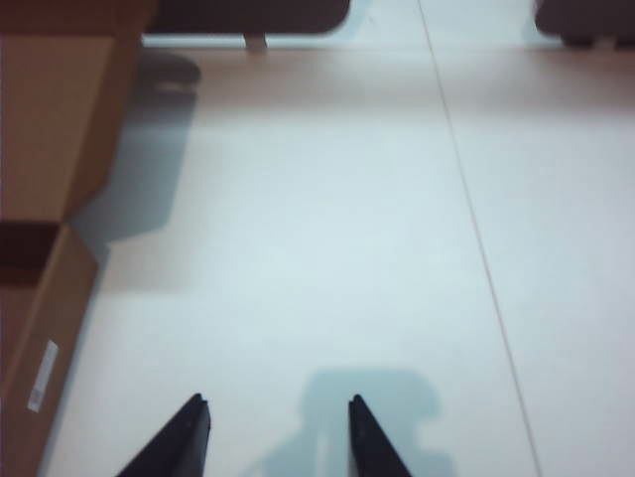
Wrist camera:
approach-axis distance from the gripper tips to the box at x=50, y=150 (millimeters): 255
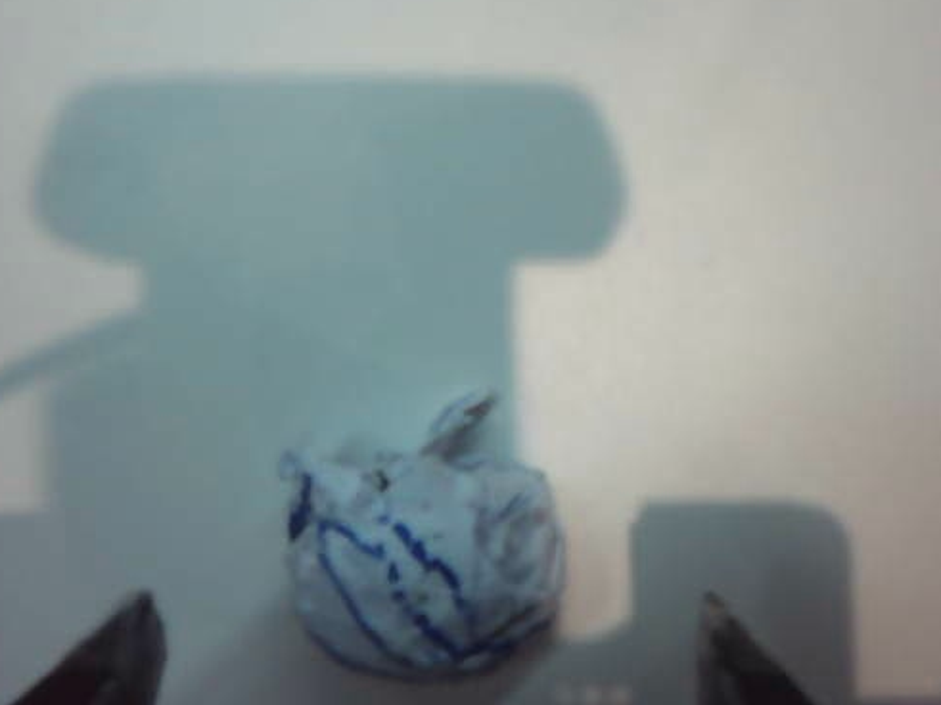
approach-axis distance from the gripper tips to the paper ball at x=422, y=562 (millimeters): 9
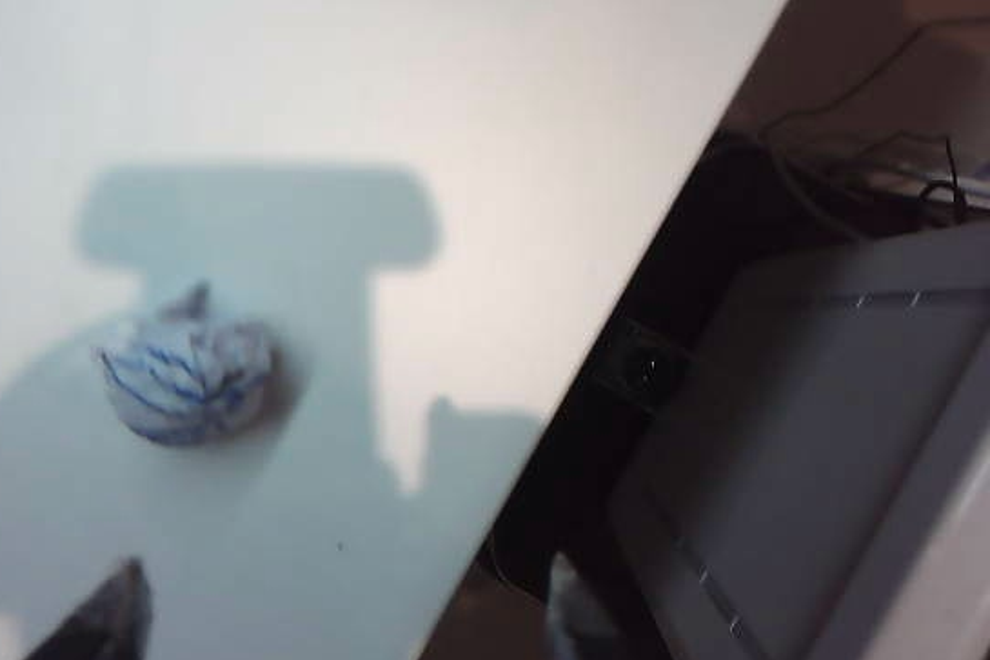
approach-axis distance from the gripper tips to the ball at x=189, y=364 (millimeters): 87
